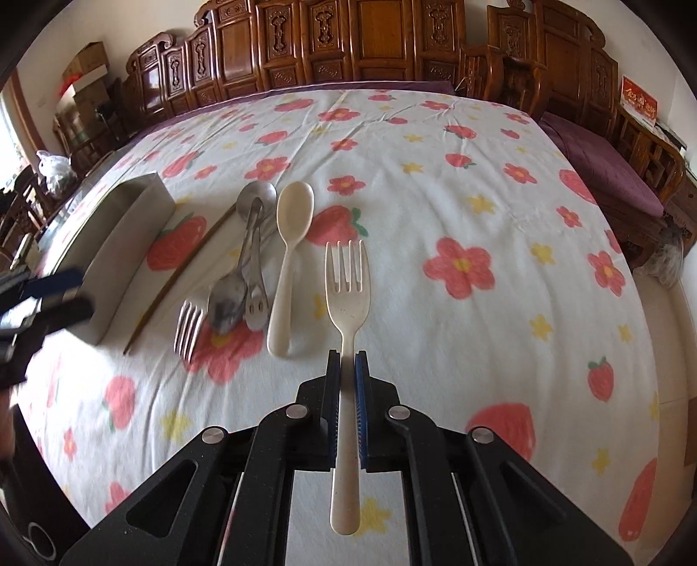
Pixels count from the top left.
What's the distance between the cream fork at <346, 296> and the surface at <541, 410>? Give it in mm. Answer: ~143 mm
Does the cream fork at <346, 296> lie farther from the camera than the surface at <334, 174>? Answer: no
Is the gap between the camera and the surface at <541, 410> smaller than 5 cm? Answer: no
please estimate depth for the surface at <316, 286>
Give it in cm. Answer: ~18.7 cm
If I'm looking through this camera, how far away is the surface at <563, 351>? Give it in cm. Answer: ~14.0 cm
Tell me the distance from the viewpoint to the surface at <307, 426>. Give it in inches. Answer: ~3.0 in
